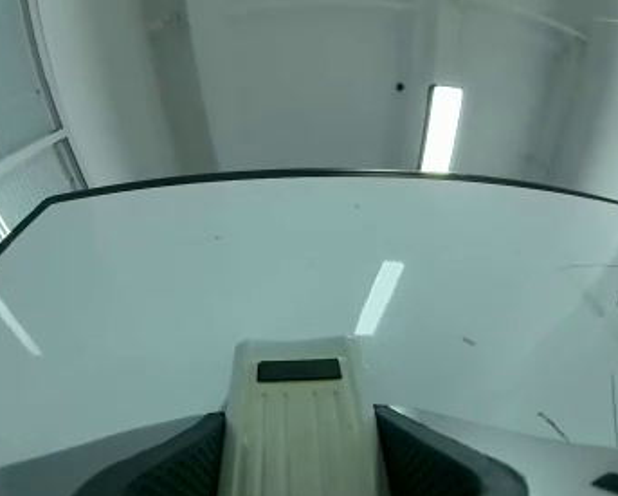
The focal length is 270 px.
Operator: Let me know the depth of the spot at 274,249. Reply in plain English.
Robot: 8.0 in from the camera.
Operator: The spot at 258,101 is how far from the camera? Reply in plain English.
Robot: Roughly 68.1 in from the viewpoint.
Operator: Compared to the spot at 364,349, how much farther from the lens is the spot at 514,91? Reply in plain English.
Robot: Close to 64.2 in.
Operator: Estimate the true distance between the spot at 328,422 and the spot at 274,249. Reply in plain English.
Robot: It's about 5.5 in.
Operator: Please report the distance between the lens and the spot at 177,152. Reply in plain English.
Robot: Roughly 71.5 in.
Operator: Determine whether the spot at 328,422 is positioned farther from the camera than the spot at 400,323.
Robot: no
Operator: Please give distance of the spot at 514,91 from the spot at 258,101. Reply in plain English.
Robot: Around 77.5 in.
